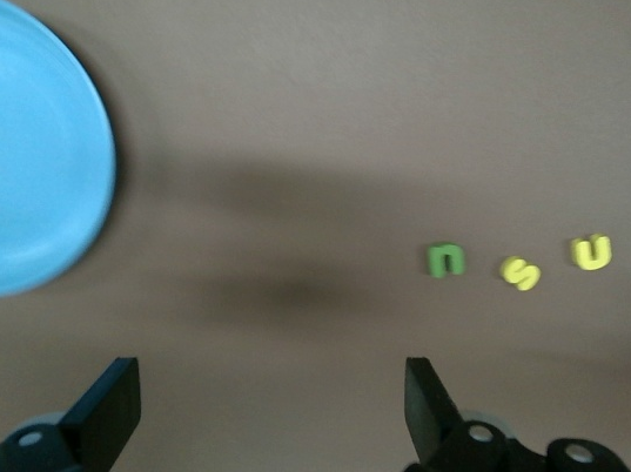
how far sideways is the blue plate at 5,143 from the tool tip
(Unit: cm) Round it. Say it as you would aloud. Left by nineteen centimetres
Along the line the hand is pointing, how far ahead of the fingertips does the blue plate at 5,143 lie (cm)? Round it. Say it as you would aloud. Fifteen centimetres
